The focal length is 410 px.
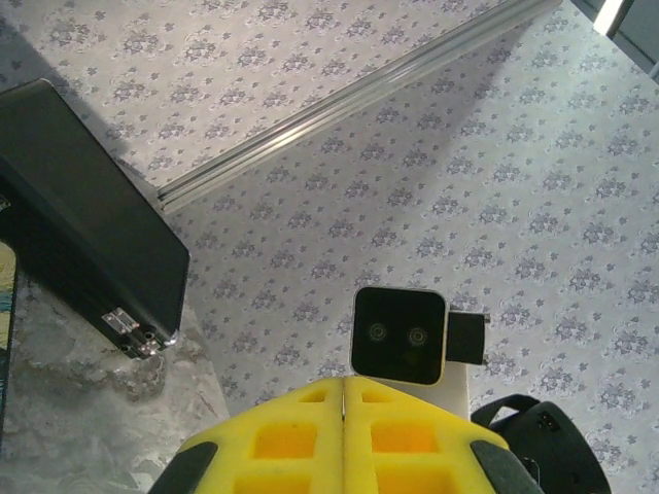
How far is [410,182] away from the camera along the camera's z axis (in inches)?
31.26

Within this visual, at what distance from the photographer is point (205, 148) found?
82.3 cm

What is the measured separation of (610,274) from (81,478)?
0.772 metres

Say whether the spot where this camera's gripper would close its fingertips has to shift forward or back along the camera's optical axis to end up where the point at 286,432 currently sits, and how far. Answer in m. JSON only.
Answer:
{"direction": "back", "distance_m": 0.022}

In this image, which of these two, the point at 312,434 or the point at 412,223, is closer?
the point at 312,434

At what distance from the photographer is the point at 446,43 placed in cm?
82.6

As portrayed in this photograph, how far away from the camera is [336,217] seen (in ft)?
2.641

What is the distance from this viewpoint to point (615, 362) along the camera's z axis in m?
0.636

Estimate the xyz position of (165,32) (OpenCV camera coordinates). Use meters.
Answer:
(-0.246, -0.314, 0.582)

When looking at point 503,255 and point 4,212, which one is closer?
point 4,212

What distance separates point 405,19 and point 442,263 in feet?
1.533

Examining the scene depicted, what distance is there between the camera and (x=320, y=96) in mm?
843

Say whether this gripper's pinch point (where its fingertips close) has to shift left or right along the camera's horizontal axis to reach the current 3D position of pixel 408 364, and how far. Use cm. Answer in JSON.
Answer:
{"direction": "right", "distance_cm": 3.2}

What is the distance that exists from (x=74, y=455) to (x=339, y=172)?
2.085 ft

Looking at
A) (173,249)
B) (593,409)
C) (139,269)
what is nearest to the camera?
(139,269)

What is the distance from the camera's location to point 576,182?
727 millimetres

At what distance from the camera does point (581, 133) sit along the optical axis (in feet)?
2.461

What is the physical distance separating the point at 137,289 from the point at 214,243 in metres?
0.407

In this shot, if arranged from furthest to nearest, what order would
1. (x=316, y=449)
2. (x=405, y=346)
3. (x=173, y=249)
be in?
(x=173, y=249)
(x=405, y=346)
(x=316, y=449)

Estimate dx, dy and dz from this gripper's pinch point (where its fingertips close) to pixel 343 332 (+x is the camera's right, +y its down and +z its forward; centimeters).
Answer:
(1.5, 12.0, 64.2)

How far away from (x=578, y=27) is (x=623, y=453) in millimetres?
790

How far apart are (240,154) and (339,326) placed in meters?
0.418

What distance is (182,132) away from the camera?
0.758m

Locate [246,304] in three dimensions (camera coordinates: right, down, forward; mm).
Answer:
(-172, 110, 789)

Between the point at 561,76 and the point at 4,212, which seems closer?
the point at 4,212

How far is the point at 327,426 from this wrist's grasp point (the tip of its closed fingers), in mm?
26

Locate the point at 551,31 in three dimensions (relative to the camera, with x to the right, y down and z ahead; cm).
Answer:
(44.7, -44.6, 82.4)
